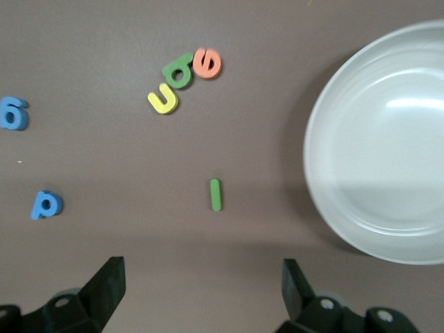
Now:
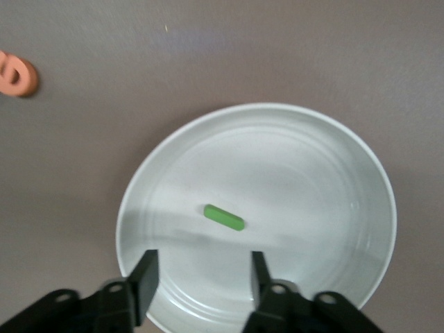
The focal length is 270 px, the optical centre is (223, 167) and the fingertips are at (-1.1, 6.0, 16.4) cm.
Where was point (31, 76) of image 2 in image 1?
[220, 60]
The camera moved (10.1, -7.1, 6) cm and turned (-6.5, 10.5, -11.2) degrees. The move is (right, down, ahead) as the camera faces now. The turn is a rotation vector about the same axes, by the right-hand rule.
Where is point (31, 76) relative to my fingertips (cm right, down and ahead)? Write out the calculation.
Same point in image 1: (220, 60)
Lens distortion: small
Corrected for the turn = (220, 60) rotated by (6.5, -10.5, 11.2) degrees = (194, 18)
Disparity in x = 194 − 31 = 163 px
Pixels from centre = 194 − 223 = -29 px
Depth = (focal length × move right − pixels from centre × move ahead) ÷ disparity = (270 × 10.1 − (-29) × 6) ÷ 163 = (2727 − (-174)) ÷ 163 = 2901 ÷ 163 = 17.8 cm
Right of the camera ≈ -12.9 cm
Down from the camera ≈ -6.1 cm
Offset = (right, down, depth) − fingertips = (-12.9, -6.1, 17.8) − (-1.1, 6.0, 16.4) = (-11.8, -12.1, 1.4) cm
Is that point where the fingertips would close? no
